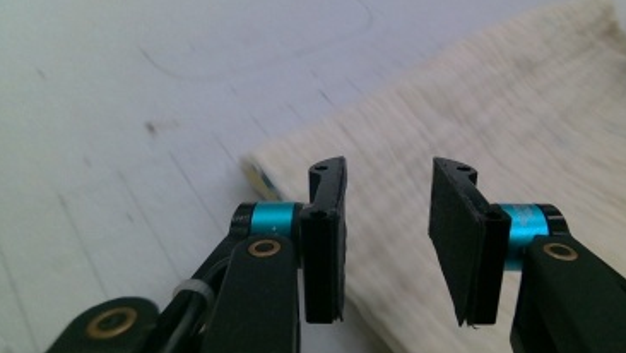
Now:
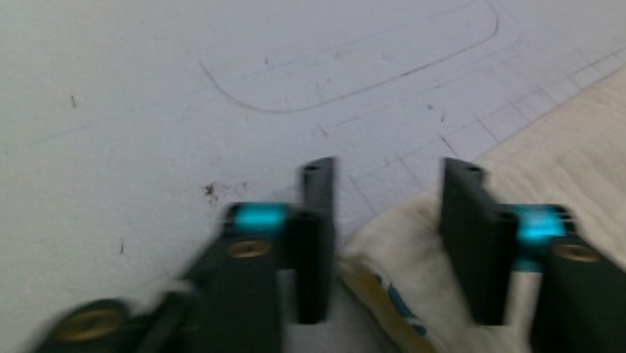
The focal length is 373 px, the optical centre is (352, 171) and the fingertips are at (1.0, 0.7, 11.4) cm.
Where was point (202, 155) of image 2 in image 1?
[144, 108]
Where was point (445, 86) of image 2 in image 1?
[326, 60]
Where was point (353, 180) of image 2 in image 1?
[255, 120]
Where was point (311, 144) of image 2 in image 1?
[225, 98]
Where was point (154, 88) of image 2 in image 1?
[104, 65]
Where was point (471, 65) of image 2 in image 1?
[347, 47]
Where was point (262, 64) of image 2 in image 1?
[187, 47]
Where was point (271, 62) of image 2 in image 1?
[194, 46]
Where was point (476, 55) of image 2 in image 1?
[351, 40]
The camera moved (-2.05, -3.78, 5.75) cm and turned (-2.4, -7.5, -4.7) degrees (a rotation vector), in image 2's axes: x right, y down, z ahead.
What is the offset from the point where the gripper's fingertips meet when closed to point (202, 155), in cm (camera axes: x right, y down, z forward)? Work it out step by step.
In image 1: (144, 108)
Lens distortion: small
Corrected for the turn = (144, 108) rotated by (2.4, 7.5, 4.7) degrees = (209, 82)
Shift in y = 82 - 155 = -73 px
Pixels from centre = 82 - 171 = -89 px
Depth = (focal length * move down - pixels from centre * move ahead) / shift = (373 * (-3.78) - (-89) * 5.75) / (-73) = (-1409.94 - (-511.75)) / (-73) = -898.19 / (-73) = 12.3 cm
Right of the camera = (x - centre x) * depth / focal length = (202 - 352) * 12.3 / 373 = -4.9 cm
Down from the camera = (y - centre y) * depth / focal length = (155 - 171) * 12.3 / 373 = -0.5 cm
From the fingertips = (right, down, depth) - fingertips = (-4.9, -0.5, 12.3) - (1.0, 0.7, 11.4) = (-5.9, -1.2, 0.9) cm
If I closed now, would that point be between the fingertips? no
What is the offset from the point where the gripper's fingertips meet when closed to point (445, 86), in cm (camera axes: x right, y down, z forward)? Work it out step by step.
In image 1: (326, 60)
Lens distortion: small
Corrected for the turn = (326, 60) rotated by (2.4, 7.5, 4.7) degrees = (385, 43)
Shift in x = 385 - 445 = -60 px
Pixels from centre = 385 - 352 = 33 px
Depth = (focal length * move right - pixels from centre * move ahead) / shift = (373 * (-2.05) - 33 * 5.75) / (-60) = (-764.65 - 189.75) / (-60) = -954.4 / (-60) = 15.9 cm
Right of the camera = (x - centre x) * depth / focal length = (445 - 352) * 15.9 / 373 = 4.0 cm
Down from the camera = (y - centre y) * depth / focal length = (86 - 171) * 15.9 / 373 = -3.6 cm
From the fingertips = (right, down, depth) - fingertips = (4.0, -3.6, 15.9) - (1.0, 0.7, 11.4) = (3.0, -4.3, 4.5) cm
If I closed now, would that point be between the fingertips? no
